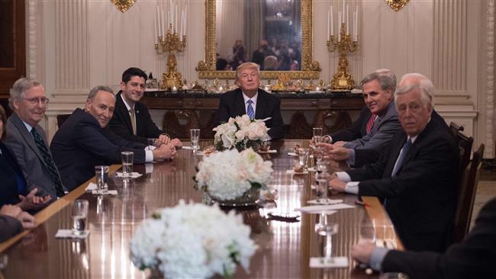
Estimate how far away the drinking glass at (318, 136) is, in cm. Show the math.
Opposite edges: (316, 127), (316, 143)
Actual size parallel to the image plane: about 12.3 cm
Size in pixels = 143 - 127 = 16 px
Focal length: about 840 px
Distance from the camera = focal length * actual size / size in pixels = 840 * 12.3 / 16 = 645.8 cm
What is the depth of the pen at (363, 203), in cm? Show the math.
Opposite edges: (355, 200), (371, 205)
Actual size parallel to the image plane: about 7.9 cm
Size in pixels = sqrt((371 - 355)^2 + (205 - 200)^2) = 17 px
Distance from the camera = focal length * actual size / size in pixels = 840 * 7.9 / 17 = 390.4 cm
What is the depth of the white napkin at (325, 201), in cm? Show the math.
Opposite edges: (306, 201), (343, 201)
Actual size parallel to the image plane: about 18.2 cm
Size in pixels = 343 - 306 = 37 px
Distance from the camera = focal length * actual size / size in pixels = 840 * 18.2 / 37 = 413.2 cm
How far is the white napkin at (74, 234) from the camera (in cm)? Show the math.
Opposite edges: (55, 233), (89, 234)
Actual size parallel to the image plane: about 13.4 cm
Size in pixels = sqrt((89 - 55)^2 + (234 - 233)^2) = 34 px
Distance from the camera = focal length * actual size / size in pixels = 840 * 13.4 / 34 = 331.1 cm
